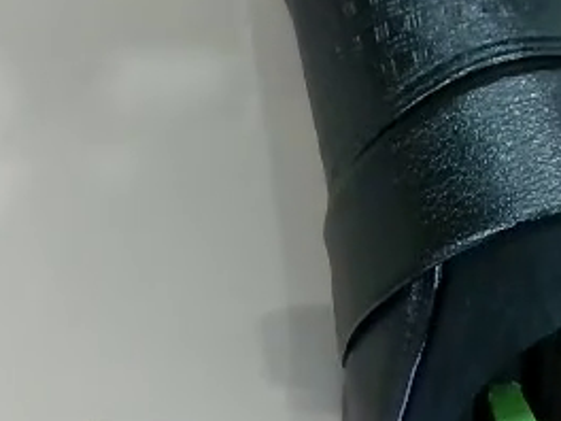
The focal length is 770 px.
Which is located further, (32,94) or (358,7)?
(32,94)

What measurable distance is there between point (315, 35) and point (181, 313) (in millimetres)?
87

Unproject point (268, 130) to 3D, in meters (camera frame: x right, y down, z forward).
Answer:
(-0.003, -0.019, 0.185)

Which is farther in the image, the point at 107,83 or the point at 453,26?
the point at 107,83

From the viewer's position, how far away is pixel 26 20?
6.67 inches

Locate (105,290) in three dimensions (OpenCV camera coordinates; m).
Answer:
(-0.044, 0.020, 0.190)

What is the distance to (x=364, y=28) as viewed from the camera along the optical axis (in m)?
0.128

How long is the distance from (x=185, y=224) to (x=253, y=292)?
0.025 meters

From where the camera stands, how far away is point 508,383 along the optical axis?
12.9 centimetres

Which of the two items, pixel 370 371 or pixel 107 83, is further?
pixel 107 83

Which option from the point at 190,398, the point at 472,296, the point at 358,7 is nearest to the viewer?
the point at 472,296

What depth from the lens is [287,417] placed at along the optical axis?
20.7 centimetres

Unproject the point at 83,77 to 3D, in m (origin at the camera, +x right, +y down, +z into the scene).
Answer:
(-0.046, -0.032, 0.175)

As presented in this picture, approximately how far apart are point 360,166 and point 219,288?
0.255 feet

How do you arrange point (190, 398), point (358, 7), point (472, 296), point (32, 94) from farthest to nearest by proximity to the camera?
point (190, 398) > point (32, 94) > point (358, 7) > point (472, 296)

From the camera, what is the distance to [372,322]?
0.123m

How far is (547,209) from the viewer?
0.350 feet

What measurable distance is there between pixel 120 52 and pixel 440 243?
97 millimetres

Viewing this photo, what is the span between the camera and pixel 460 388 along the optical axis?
112 millimetres

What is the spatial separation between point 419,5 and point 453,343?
0.055m

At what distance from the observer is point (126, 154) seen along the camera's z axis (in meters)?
0.181

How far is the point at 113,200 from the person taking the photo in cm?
18.4

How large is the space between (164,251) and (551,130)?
107 millimetres
